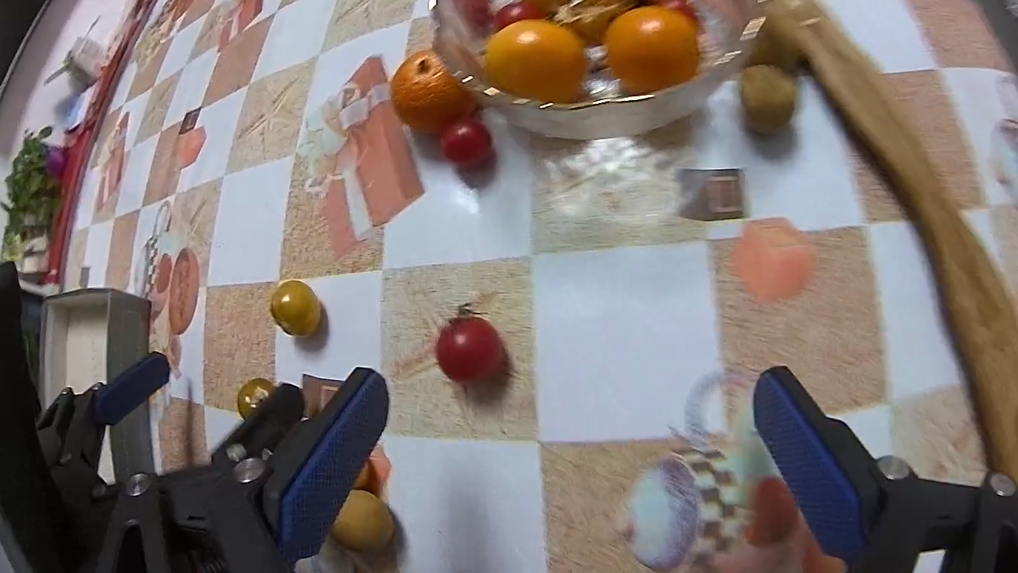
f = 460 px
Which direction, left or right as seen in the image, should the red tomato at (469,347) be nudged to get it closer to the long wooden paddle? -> right
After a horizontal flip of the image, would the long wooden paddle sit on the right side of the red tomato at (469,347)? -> no
